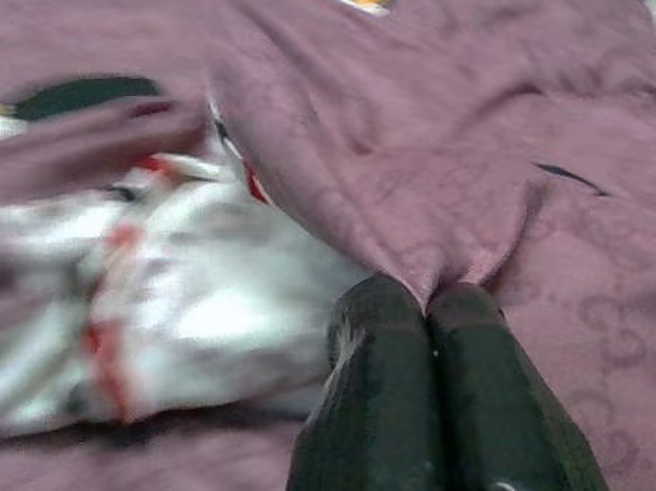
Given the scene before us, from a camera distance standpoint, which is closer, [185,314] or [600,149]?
[185,314]

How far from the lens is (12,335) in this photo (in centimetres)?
19.9

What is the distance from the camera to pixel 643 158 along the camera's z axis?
32.8 centimetres

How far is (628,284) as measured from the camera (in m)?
0.249

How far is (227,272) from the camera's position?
0.214m

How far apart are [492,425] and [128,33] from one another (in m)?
0.474

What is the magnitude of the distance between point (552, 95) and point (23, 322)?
1.140 ft

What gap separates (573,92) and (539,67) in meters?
0.032

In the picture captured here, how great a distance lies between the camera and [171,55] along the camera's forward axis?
0.436 m

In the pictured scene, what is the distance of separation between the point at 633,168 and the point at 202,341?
258 millimetres

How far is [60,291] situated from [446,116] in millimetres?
254

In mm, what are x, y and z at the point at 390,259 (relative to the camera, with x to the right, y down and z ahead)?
(14, 3, 134)

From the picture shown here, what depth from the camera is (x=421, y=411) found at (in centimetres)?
6.1

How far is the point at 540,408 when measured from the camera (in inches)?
2.41

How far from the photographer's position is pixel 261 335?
20.1cm

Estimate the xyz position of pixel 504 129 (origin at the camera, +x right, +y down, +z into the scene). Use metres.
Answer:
(0.108, -0.071, 0.357)

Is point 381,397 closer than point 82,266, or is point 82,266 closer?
point 381,397

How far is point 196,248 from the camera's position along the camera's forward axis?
21.7 centimetres

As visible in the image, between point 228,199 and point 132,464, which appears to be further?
point 228,199

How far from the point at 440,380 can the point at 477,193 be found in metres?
0.243

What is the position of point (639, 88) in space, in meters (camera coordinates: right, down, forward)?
(0.232, -0.118, 0.428)

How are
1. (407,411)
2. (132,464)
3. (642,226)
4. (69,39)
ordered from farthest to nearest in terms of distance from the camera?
(69,39) > (642,226) > (132,464) > (407,411)

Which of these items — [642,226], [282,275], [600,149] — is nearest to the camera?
[282,275]
